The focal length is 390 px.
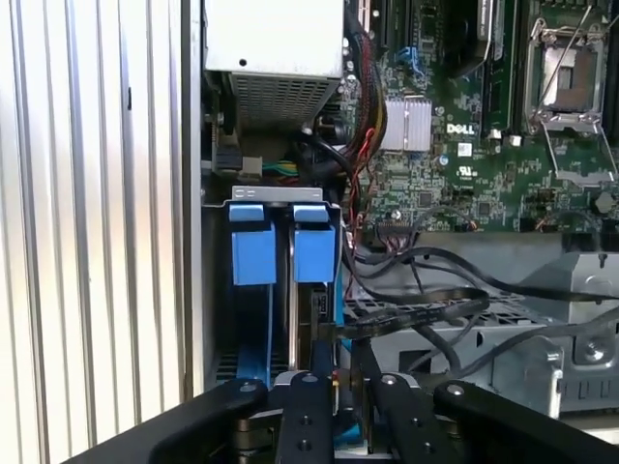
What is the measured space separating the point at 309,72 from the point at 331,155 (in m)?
0.081

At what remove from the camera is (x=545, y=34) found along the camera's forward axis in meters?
0.338

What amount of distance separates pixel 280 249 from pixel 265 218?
0.020m

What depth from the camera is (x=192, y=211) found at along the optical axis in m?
0.169

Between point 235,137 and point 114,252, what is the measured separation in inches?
6.96

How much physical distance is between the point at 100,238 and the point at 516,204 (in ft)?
1.223

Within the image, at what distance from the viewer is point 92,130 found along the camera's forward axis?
0.310m

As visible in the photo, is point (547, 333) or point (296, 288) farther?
point (547, 333)

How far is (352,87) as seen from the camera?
32.0 centimetres

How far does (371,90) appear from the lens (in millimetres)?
253

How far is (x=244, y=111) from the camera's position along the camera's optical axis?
0.241 m

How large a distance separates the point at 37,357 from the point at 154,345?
9.3 cm

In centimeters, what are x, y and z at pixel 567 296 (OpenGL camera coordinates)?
(19.2, -4.4, -28.2)

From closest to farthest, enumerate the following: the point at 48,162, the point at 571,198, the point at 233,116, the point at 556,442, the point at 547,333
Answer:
the point at 556,442, the point at 233,116, the point at 547,333, the point at 48,162, the point at 571,198

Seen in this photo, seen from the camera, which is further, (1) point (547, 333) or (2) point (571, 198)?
(2) point (571, 198)

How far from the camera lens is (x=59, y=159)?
0.306 meters

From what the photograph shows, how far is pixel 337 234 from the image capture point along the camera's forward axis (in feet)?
0.637

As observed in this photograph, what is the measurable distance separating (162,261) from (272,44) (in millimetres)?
218

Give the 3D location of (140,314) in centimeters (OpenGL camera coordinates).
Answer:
(-14.4, -6.6, -32.6)

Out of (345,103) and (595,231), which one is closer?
(345,103)

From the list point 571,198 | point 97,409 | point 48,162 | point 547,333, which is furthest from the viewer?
point 571,198

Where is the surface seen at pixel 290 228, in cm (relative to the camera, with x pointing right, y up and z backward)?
(-0.9, 0.4, -19.5)

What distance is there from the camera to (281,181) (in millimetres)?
267
